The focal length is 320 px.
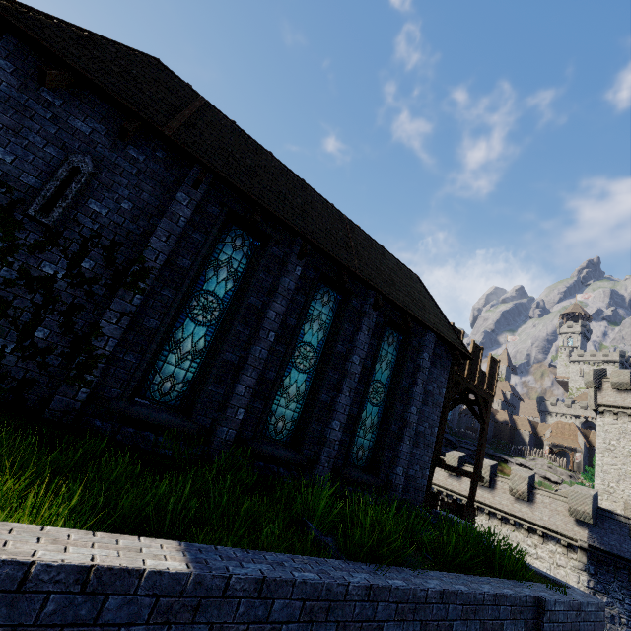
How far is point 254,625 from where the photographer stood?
2.92m

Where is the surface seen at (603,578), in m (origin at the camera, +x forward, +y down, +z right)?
(21.25, 17.70, 19.42)

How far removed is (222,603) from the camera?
109 inches

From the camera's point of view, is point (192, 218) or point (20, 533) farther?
point (192, 218)

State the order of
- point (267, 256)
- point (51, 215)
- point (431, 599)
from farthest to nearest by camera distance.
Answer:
point (267, 256) → point (51, 215) → point (431, 599)

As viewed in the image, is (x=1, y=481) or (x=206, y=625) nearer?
(x=206, y=625)

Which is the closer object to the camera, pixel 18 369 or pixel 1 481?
pixel 1 481

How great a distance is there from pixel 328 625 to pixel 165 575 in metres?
1.98

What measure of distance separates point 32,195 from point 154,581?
22.2 feet

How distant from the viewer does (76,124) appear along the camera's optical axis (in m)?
6.34

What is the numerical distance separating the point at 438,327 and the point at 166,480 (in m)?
10.4

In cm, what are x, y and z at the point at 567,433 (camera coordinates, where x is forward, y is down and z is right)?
(6272, 2342, 5008)

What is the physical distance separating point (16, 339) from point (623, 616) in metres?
34.9

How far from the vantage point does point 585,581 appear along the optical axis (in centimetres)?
2134

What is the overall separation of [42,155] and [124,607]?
739 cm

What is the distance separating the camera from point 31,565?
2.13 m

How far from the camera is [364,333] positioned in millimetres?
9625

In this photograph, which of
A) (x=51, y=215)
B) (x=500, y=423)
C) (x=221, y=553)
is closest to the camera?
(x=221, y=553)

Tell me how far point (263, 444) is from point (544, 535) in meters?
28.1

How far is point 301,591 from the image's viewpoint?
126 inches

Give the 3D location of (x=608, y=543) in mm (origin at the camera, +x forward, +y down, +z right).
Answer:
(21516, 15565, 20003)

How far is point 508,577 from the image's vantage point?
6434 millimetres

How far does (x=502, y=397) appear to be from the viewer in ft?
246
